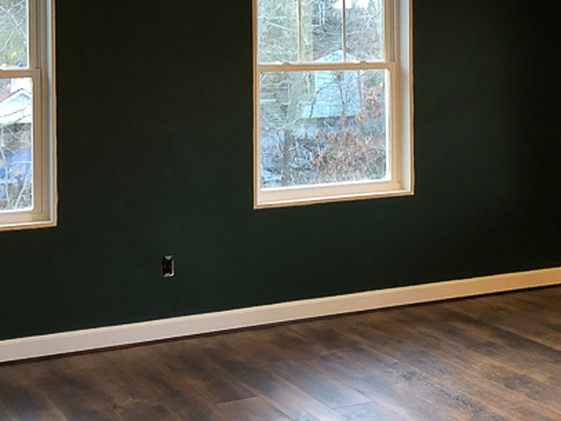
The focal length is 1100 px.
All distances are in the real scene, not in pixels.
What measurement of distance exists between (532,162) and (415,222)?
2.90ft

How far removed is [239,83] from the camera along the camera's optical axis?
576 cm

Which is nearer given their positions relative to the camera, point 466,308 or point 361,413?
point 361,413

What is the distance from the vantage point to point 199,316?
5759mm

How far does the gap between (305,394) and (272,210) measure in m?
1.44

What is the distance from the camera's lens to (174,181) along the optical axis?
18.6ft

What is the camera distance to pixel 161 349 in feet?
18.0

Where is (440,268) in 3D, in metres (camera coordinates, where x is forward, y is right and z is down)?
(6.36, 0.93, 0.34)

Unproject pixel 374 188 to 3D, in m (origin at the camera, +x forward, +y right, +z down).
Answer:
(6.23, 0.53, -0.12)

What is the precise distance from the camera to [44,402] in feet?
15.5

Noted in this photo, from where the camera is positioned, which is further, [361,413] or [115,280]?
[115,280]

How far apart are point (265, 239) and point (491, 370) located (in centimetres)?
151

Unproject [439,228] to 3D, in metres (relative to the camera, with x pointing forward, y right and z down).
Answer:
(6.34, 0.92, 0.10)

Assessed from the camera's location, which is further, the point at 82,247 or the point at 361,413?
the point at 82,247

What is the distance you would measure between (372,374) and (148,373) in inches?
40.0

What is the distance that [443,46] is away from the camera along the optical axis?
6258mm

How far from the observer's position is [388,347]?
17.7 ft

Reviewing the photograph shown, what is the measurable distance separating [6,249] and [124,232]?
57cm

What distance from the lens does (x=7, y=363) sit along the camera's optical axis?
17.5 feet

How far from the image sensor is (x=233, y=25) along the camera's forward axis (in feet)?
18.8

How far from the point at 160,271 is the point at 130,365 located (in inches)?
23.4
